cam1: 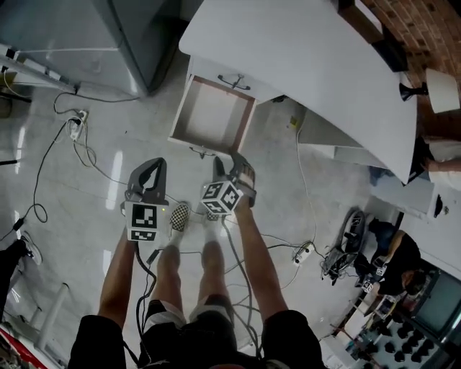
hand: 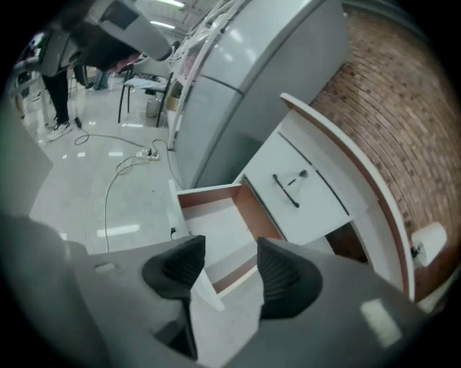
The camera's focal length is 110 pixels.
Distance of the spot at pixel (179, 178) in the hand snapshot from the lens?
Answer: 32 inches
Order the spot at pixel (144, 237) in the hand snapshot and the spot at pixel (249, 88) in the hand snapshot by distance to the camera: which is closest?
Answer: The spot at pixel (249, 88) in the hand snapshot
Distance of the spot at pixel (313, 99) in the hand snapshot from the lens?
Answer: 21 inches
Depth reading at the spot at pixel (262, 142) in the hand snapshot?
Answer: 28 inches
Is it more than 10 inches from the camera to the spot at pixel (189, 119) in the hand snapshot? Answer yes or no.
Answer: Yes
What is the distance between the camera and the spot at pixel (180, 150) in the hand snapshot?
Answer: 31 inches
